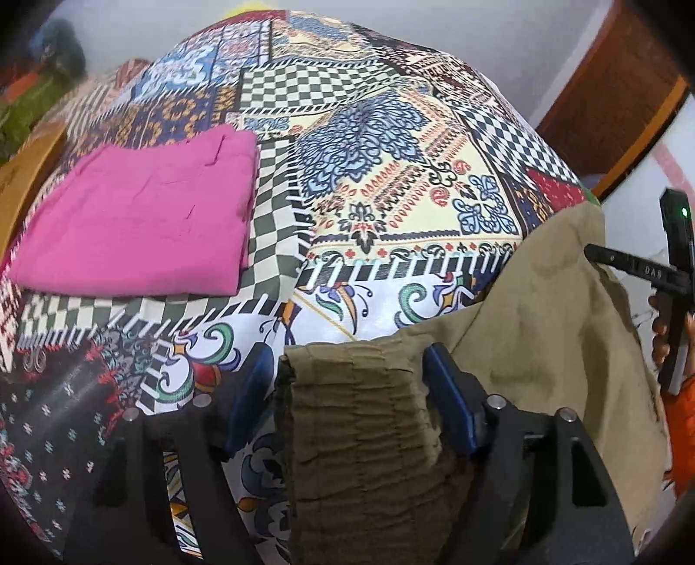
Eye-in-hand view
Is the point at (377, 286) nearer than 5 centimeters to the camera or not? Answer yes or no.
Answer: no
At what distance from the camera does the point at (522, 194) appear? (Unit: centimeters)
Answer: 17.8 centimeters
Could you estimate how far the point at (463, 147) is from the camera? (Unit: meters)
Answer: 0.182 meters
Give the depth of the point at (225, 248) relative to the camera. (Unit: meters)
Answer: 0.135 meters
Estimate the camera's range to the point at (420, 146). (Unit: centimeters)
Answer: 17.1 centimeters
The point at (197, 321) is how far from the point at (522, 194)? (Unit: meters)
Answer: 0.246 meters
